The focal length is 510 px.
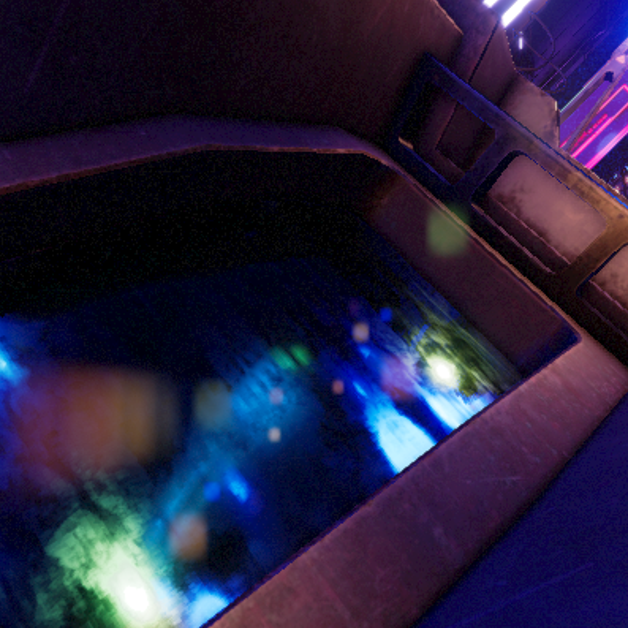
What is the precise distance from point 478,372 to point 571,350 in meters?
0.28

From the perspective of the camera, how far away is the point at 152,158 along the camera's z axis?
140 centimetres

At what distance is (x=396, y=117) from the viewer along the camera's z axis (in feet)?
7.64

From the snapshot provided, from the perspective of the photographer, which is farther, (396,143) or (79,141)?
(396,143)

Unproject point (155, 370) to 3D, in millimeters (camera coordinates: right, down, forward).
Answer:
(-374, 141, 1188)

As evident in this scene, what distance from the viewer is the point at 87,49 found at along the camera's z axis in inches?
52.5

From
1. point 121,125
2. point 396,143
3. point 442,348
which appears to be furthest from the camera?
point 396,143

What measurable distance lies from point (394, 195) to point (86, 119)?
1201mm

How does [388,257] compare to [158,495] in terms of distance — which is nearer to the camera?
[158,495]

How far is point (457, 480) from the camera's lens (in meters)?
0.97

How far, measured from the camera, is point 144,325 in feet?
4.15

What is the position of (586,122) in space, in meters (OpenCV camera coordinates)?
(2.74, -1.87, 5.47)

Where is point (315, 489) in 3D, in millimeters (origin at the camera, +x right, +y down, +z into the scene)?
(4, 395, 1082)

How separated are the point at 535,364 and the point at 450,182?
1.02m

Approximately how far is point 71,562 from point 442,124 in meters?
2.33

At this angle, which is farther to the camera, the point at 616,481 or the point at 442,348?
the point at 442,348

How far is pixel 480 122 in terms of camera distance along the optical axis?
2.76 meters

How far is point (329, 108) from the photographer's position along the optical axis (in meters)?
2.00

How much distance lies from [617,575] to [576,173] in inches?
66.8

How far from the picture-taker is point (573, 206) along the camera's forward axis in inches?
104

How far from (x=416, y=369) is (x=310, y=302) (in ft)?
1.20

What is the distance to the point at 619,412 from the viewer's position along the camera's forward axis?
1314mm

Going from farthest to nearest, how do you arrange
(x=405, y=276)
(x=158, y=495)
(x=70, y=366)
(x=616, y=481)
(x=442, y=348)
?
1. (x=405, y=276)
2. (x=442, y=348)
3. (x=70, y=366)
4. (x=158, y=495)
5. (x=616, y=481)
